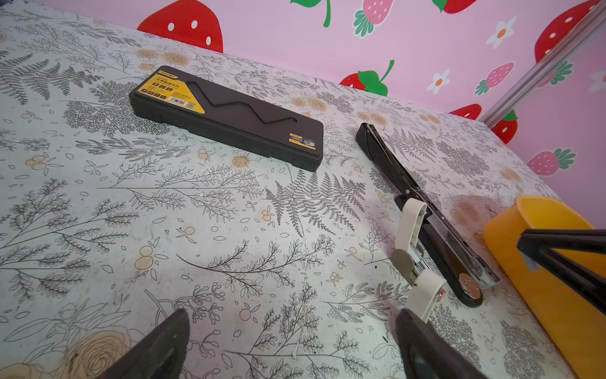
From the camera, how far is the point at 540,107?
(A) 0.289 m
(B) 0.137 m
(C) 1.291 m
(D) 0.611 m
(D) 0.611 m
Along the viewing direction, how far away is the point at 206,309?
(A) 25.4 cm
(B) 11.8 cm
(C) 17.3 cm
(C) 17.3 cm
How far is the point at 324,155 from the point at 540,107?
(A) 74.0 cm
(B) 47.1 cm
(A) 74.0 cm
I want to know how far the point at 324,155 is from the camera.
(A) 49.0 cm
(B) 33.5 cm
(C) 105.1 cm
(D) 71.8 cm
(B) 33.5 cm
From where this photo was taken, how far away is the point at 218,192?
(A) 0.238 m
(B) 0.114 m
(A) 0.238 m
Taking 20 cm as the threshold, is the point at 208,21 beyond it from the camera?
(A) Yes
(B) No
(A) Yes
